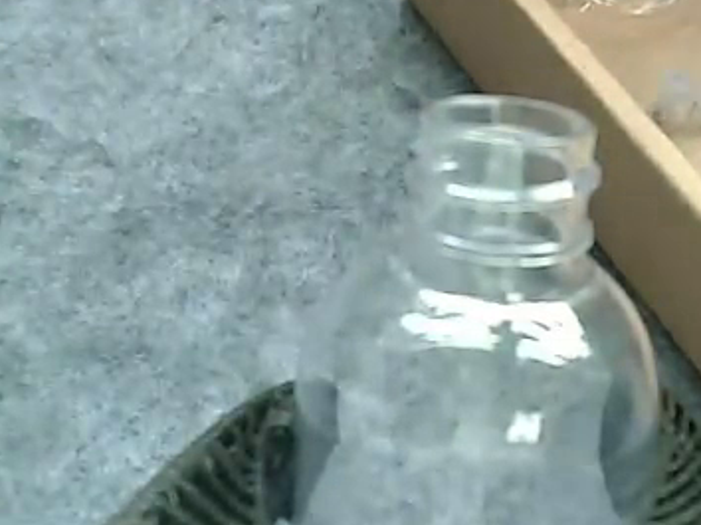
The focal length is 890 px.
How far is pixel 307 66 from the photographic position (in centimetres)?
20.6

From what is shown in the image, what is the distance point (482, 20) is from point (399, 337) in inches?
4.08

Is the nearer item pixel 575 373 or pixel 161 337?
pixel 575 373

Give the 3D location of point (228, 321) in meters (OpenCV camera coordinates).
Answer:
(-0.024, 0.012, 0.181)

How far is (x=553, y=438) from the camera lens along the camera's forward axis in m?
0.090

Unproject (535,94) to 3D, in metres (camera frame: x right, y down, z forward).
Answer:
(0.036, -0.033, 0.171)

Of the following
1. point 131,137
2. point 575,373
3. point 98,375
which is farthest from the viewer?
point 131,137

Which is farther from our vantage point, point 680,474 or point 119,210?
point 119,210

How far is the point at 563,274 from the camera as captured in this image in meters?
0.089

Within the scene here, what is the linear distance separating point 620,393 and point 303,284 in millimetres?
99

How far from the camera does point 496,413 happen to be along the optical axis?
8.9 centimetres

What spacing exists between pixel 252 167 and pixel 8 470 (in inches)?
2.92

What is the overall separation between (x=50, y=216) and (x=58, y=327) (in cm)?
2.5

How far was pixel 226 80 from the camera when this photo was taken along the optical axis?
0.205m

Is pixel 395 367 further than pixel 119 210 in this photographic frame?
No

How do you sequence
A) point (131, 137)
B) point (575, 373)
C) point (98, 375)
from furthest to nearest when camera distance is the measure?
point (131, 137) > point (98, 375) > point (575, 373)

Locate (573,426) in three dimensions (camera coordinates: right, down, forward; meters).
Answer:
(0.023, 0.017, 0.090)

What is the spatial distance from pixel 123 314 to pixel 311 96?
0.062 m

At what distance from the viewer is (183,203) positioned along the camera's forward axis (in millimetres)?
193

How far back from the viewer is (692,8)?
0.205 metres

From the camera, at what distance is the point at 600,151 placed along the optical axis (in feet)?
0.520

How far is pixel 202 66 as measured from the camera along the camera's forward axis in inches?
8.16
